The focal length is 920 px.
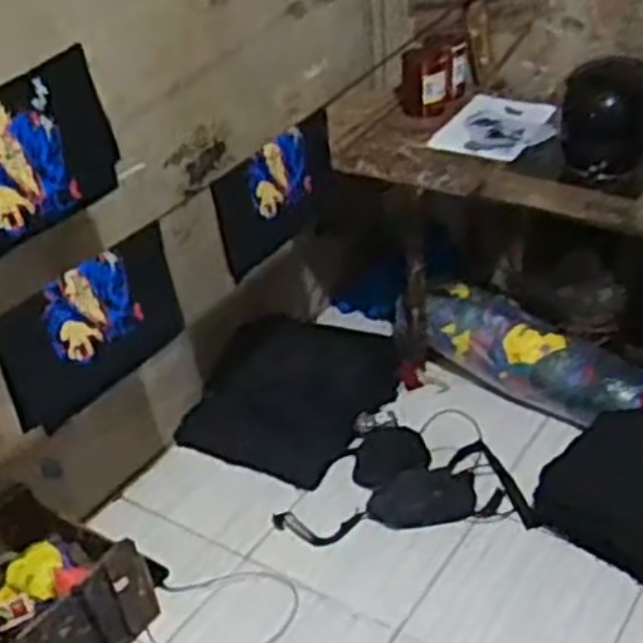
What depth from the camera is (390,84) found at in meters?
2.78

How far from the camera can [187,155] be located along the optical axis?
7.752 ft

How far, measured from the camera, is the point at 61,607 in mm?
1886

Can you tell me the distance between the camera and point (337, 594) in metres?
2.14

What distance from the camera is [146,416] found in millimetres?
2528

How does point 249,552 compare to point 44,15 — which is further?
point 249,552

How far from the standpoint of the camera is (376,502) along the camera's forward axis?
2.35 m

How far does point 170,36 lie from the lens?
2182 mm

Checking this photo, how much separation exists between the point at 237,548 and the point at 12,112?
3.908ft

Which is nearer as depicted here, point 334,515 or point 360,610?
point 360,610

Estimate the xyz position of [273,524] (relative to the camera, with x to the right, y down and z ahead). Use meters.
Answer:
(-0.122, 0.526, 2.363)

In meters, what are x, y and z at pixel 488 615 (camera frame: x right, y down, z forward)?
(0.391, 0.689, 2.089)

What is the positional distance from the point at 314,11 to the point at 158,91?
2.220ft

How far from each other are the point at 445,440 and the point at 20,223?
1.27m

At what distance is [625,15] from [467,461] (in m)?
1.38

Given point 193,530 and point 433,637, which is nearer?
point 433,637

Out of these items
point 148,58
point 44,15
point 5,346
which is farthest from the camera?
point 148,58

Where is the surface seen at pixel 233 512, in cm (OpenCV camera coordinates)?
(-23.1, 50.8, 243.3)

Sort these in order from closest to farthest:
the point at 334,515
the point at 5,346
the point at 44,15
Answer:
the point at 5,346
the point at 44,15
the point at 334,515

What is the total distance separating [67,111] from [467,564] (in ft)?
4.39

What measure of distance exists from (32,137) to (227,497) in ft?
3.82

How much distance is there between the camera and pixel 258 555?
2.27m

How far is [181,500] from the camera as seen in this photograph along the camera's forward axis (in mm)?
2483
